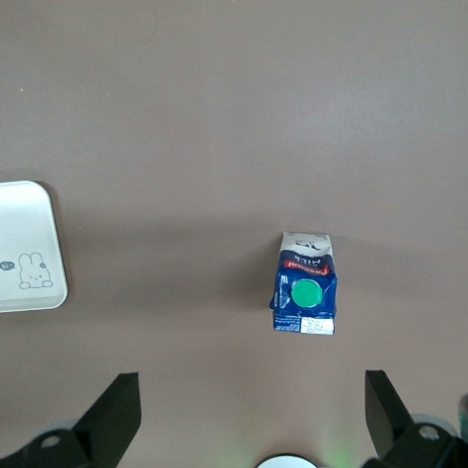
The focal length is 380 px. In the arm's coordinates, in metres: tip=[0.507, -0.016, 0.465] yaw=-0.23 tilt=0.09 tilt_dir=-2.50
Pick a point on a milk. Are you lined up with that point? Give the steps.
Milk: at (303, 285)
Spot straight below the gripper: (285, 221)
Error right in the image ≈ 0.027 m
Error up in the image ≈ -0.044 m
Image right, in the arm's axes = (cos(yaw), sin(yaw)) = (cos(-0.23), sin(-0.23)) = (0.974, -0.228)
Image up, in the arm's axes = (-sin(yaw), cos(yaw)) = (0.228, 0.974)
Move = error right × image right + error up × image up = 0.027 × (0.974, -0.228) + (-0.044) × (0.228, 0.974) = (0.016, -0.049) m
Target = tip + move = (0.507, -0.016) + (0.016, -0.049) = (0.523, -0.065) m
Distance to move = √(0.016² + (-0.049)²) = 0.052 m
Lined up (within 0.02 m)? 0.052 ≥ 0.02, so no
